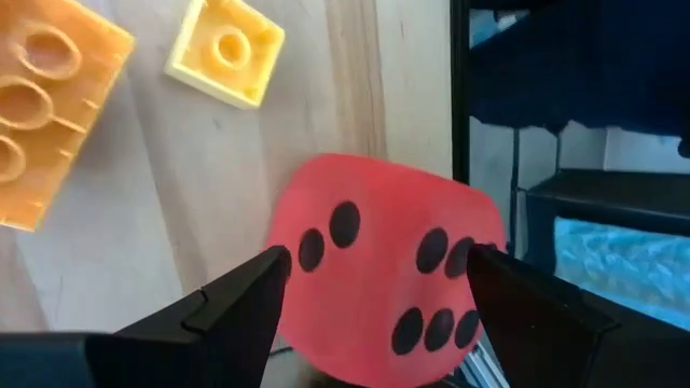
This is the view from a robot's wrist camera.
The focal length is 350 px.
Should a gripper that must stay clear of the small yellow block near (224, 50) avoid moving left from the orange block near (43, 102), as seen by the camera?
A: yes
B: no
B

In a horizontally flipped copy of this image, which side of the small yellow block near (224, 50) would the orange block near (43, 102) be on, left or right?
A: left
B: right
B

